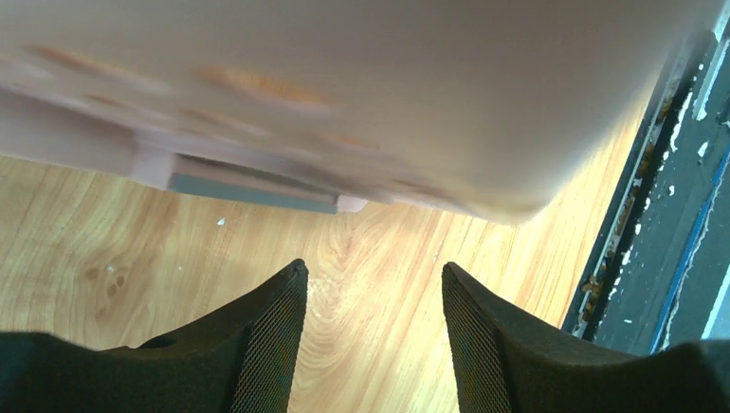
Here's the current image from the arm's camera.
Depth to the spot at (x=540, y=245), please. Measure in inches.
10.4 inches.
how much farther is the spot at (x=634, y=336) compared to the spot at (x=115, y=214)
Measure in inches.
5.0 inches.
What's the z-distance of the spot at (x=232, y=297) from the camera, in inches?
8.0 inches.
